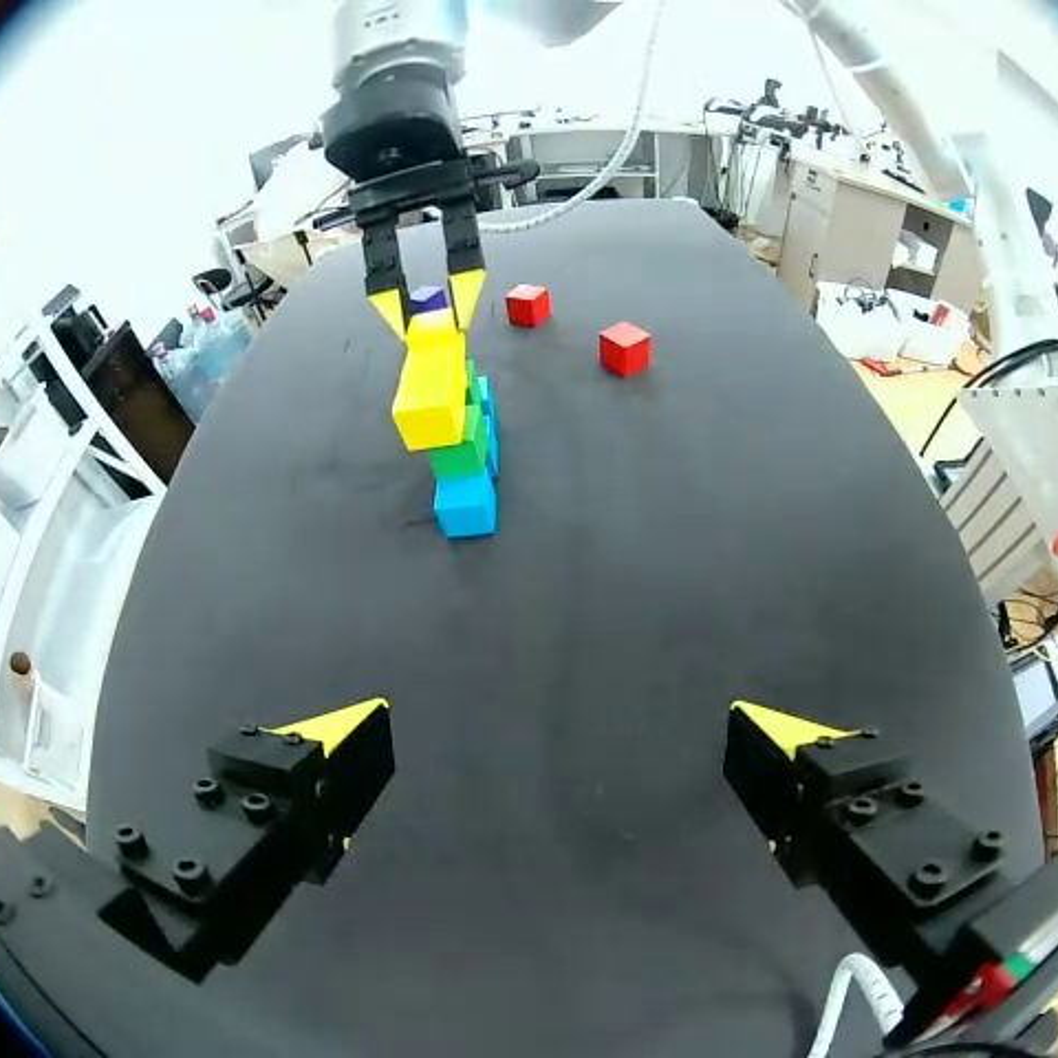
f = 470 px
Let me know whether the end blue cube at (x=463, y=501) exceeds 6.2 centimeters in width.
No.
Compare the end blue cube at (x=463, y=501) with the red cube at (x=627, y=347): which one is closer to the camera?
Comparing the end blue cube at (x=463, y=501) and the red cube at (x=627, y=347), the smaller distance from the camera belongs to the end blue cube.
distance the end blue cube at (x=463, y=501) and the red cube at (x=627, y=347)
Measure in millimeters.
Measured in 3D, the distance from the end blue cube at (x=463, y=501) to the red cube at (x=627, y=347) is 182 millimeters.
